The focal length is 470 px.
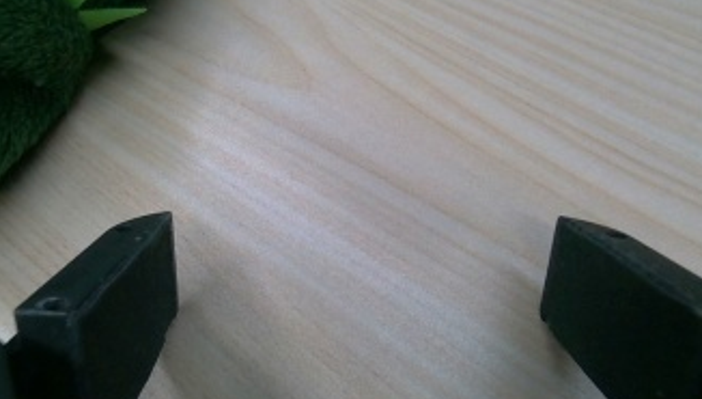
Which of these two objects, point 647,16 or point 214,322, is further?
point 647,16

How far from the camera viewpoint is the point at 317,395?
3.69 inches

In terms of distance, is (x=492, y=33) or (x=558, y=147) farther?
(x=492, y=33)

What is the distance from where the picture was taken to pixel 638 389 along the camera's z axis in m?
0.070

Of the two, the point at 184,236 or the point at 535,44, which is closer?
the point at 184,236

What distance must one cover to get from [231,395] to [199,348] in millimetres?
12

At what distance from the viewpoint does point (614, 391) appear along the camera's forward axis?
7.4 centimetres

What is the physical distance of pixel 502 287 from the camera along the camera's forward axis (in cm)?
10.8

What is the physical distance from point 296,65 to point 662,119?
0.341 feet

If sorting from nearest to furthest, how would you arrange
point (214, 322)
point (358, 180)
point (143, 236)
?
point (143, 236)
point (214, 322)
point (358, 180)

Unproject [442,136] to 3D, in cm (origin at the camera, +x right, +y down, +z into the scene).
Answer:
(2.4, -1.7, 12.9)

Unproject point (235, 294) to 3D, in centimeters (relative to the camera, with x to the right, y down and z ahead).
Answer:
(-2.6, 2.1, 10.3)

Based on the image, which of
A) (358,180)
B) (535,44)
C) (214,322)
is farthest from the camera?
(535,44)

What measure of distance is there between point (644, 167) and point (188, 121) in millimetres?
122

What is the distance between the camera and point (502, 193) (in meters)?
0.121

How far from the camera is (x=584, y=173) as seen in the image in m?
0.126

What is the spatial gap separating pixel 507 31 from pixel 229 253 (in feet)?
0.362

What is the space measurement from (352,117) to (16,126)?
0.279 feet

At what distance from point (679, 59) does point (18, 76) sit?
0.184m

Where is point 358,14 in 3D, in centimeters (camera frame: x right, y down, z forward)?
(0.2, -5.9, 15.1)

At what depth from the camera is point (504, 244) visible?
11.4 centimetres

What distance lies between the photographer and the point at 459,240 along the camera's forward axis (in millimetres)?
114

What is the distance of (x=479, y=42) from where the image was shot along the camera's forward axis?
14.8 centimetres
